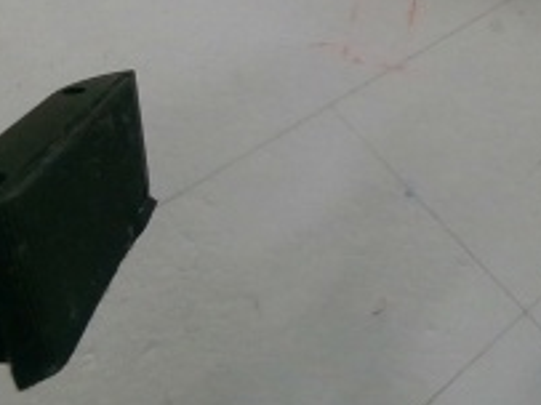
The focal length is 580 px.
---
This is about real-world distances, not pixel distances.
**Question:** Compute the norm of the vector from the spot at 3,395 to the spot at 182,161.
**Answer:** around 7.8 centimeters

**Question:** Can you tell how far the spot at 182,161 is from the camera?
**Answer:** around 18.5 centimeters

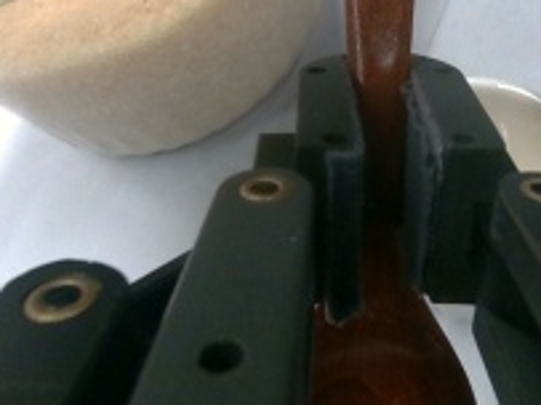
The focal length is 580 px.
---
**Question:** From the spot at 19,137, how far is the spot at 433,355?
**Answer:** around 29.5 centimeters

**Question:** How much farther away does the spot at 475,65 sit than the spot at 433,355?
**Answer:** around 14.3 centimeters

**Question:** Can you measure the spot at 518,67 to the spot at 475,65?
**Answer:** around 1.8 centimeters

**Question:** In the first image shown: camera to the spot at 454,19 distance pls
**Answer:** around 21.6 centimeters

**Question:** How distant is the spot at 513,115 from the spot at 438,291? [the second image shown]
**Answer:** around 9.3 centimeters

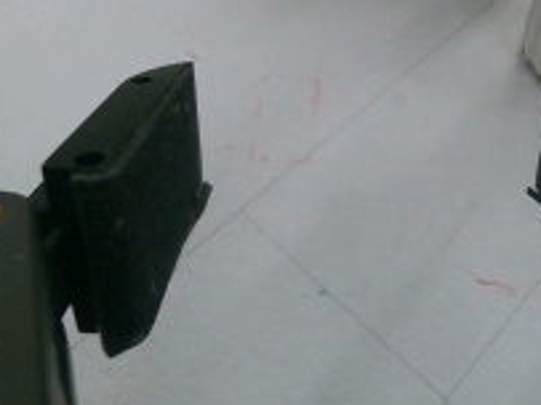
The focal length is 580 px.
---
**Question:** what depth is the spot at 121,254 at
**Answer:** around 8.2 centimeters

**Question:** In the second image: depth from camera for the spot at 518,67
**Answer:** around 23.6 centimeters

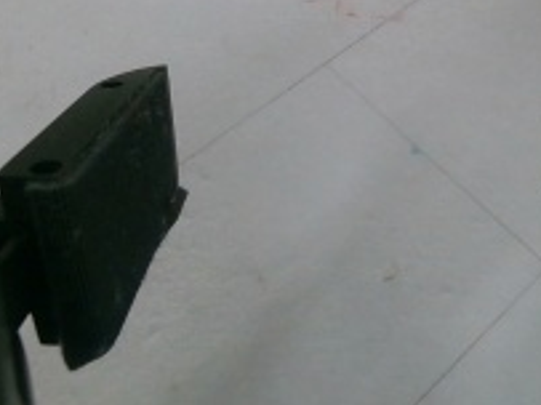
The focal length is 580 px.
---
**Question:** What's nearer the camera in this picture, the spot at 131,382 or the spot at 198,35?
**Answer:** the spot at 131,382

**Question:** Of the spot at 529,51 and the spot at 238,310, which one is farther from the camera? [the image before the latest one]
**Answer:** the spot at 529,51

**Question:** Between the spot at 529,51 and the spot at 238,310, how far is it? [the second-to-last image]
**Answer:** around 15.5 centimeters

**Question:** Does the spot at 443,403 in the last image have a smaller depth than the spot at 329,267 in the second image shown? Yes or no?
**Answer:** no

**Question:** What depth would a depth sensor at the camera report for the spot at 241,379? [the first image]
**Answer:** around 15.4 centimeters

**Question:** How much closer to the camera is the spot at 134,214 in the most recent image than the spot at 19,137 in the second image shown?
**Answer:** 24.1 centimeters

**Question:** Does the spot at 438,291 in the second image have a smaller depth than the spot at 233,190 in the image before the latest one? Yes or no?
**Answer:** yes

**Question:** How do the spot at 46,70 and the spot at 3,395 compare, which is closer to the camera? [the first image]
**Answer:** the spot at 3,395

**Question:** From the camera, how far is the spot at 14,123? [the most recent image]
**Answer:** around 18.0 centimeters

